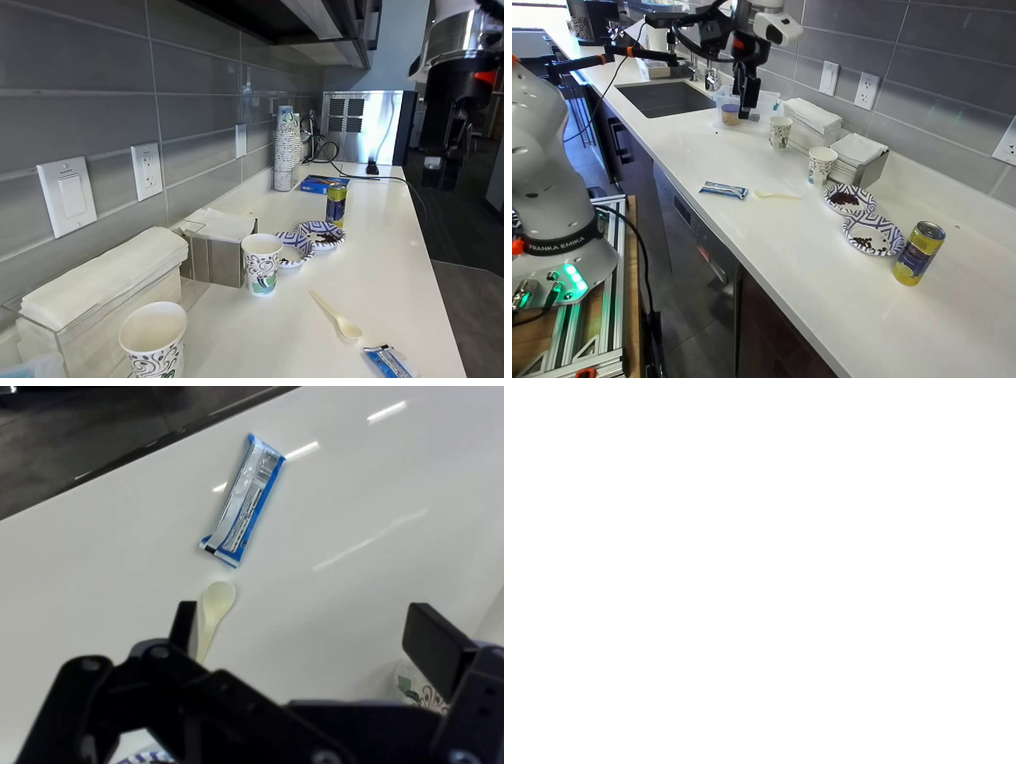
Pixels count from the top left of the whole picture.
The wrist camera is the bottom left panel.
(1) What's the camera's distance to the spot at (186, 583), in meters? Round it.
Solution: About 0.43 meters from the camera.
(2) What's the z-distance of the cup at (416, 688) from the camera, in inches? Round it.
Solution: 20 inches or so.
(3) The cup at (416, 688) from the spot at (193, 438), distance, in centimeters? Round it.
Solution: About 42 centimeters.
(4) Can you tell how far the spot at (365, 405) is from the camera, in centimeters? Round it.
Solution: Somewhere near 45 centimeters.
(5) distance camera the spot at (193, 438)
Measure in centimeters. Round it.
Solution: 40 centimeters or so.
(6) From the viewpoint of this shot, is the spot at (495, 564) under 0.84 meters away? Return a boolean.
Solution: True
